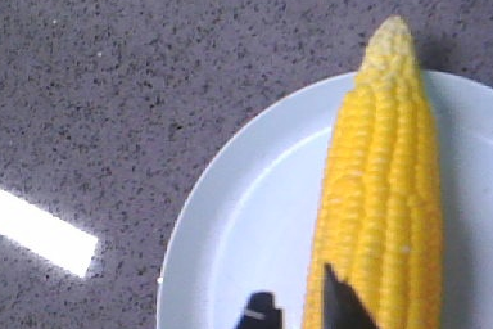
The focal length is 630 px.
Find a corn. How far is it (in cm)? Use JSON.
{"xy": [378, 233], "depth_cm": 21.0}
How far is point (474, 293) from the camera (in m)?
0.24
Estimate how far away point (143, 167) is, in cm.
32.0
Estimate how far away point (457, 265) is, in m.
0.24
